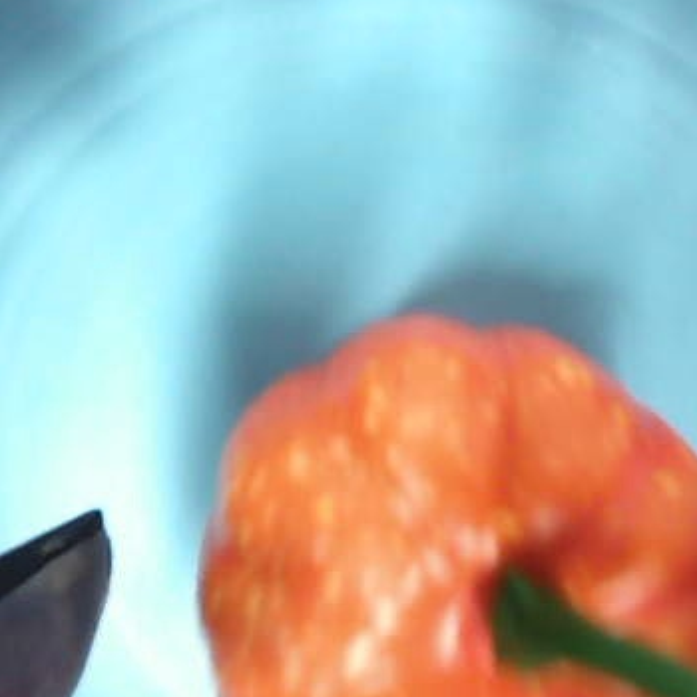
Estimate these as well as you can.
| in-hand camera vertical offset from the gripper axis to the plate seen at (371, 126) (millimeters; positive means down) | -53 |
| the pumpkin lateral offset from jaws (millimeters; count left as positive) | -4 |
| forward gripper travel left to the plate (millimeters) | 55 |
